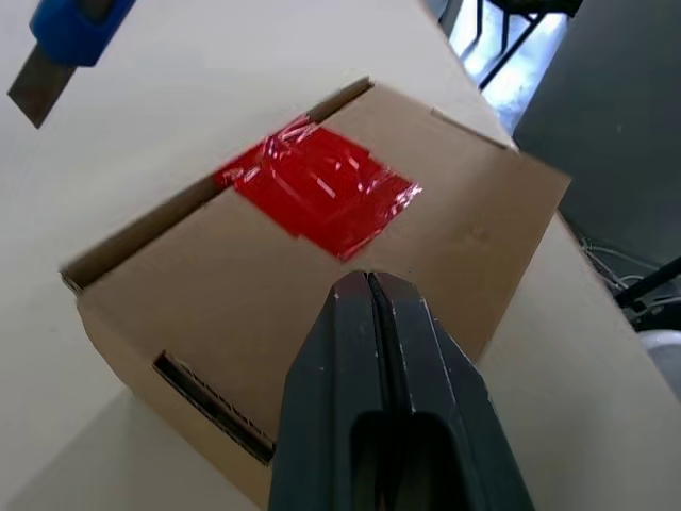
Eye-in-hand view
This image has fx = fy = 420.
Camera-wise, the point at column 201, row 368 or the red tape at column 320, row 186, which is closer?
the point at column 201, row 368
